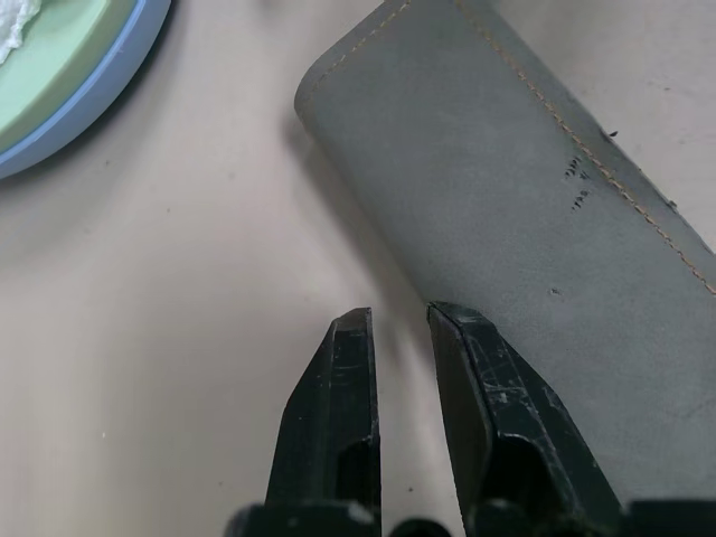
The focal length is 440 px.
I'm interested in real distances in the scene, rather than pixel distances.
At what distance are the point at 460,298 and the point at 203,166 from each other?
103 mm

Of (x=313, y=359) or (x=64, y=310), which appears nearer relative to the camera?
(x=313, y=359)

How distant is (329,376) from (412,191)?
5.5 cm

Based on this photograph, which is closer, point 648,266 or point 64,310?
point 648,266

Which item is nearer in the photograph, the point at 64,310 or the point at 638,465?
the point at 638,465

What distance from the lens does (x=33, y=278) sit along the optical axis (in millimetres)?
168

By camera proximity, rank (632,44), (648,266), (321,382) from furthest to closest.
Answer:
(632,44) > (648,266) > (321,382)

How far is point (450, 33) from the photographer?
11.0 centimetres

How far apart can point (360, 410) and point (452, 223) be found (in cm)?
5.5

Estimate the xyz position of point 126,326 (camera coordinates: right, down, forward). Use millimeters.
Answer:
(-82, 20, 155)

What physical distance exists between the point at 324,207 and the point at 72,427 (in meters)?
0.120

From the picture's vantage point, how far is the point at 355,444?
0.062 metres

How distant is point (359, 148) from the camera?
4.52 inches

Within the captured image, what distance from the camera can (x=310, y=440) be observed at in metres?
0.063

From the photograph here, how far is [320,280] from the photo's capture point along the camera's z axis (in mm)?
139

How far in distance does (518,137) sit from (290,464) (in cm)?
8.6

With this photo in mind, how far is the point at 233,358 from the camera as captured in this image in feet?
0.468

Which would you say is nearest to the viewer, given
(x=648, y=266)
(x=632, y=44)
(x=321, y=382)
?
(x=321, y=382)

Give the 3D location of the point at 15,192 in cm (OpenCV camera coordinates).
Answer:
(-13.9, -3.1, 17.5)

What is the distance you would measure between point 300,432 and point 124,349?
11.6 centimetres

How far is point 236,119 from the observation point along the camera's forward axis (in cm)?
15.5

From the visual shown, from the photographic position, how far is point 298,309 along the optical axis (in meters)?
0.139

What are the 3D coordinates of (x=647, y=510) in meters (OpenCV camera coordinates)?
(0.033, 0.028, 0.050)
